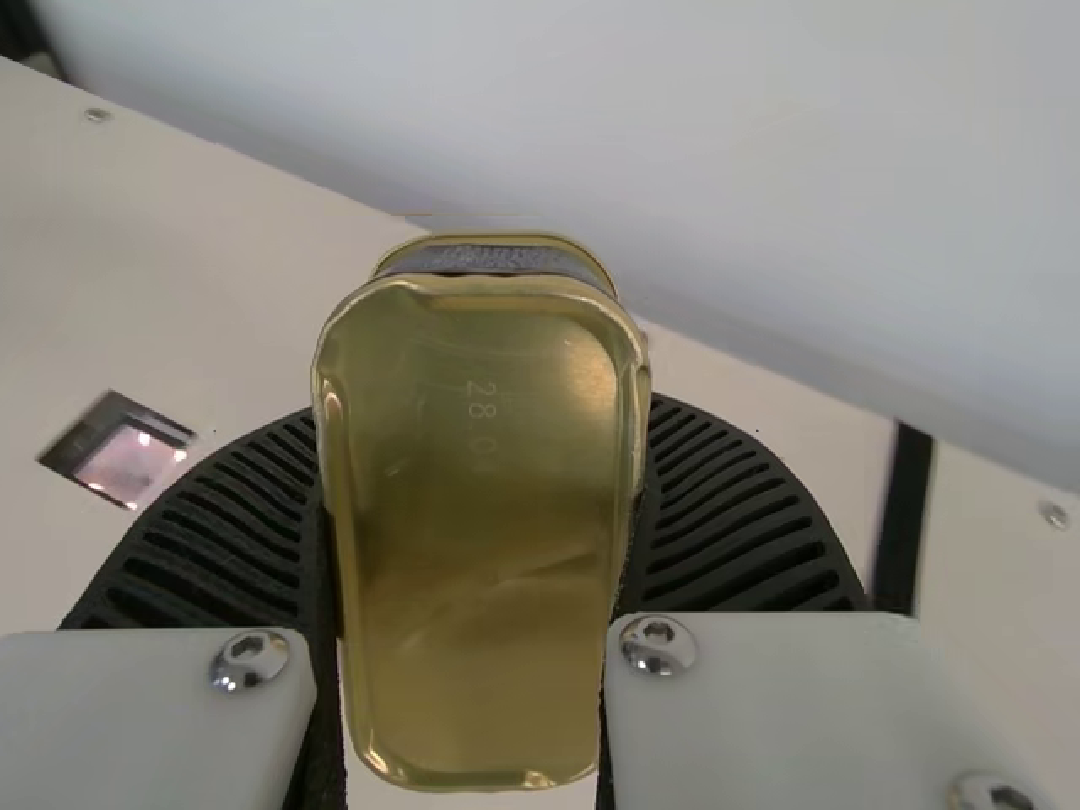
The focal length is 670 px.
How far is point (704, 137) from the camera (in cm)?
37.1
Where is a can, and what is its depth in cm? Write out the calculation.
Pixel: (481, 372)
Endpoints: (332, 515), (632, 509)
Size in pixels = sqrt((632 - 332)^2 + (515 - 509)^2) = 300 px
True size: about 4.2 cm
Distance = focal length * true size / size in pixels = 670 * 4.2 / 300 = 9.4 cm
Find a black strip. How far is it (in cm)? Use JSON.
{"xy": [913, 451], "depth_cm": 39.0}
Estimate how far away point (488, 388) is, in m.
0.089
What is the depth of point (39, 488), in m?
0.337
